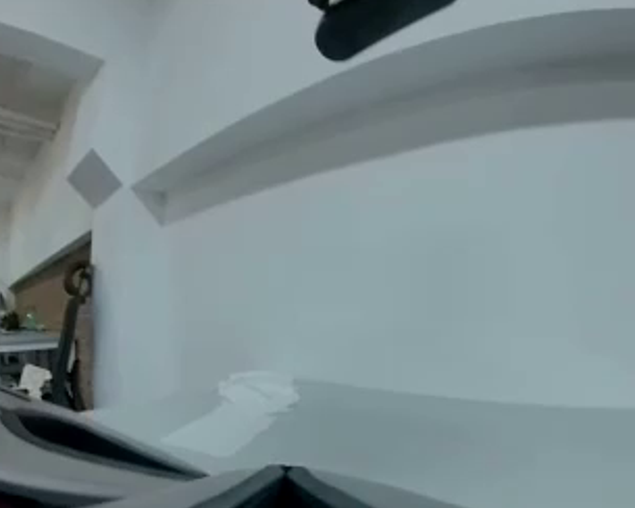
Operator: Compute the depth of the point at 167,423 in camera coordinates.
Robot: 46.3 centimeters
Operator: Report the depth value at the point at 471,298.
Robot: 65.4 centimeters
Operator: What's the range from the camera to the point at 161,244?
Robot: 133.7 centimeters
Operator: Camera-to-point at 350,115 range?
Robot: 88.0 centimeters
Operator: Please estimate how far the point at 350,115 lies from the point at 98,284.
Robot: 130.7 centimeters
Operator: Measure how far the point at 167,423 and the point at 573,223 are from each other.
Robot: 87.6 centimeters
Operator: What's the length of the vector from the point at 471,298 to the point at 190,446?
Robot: 62.1 centimeters
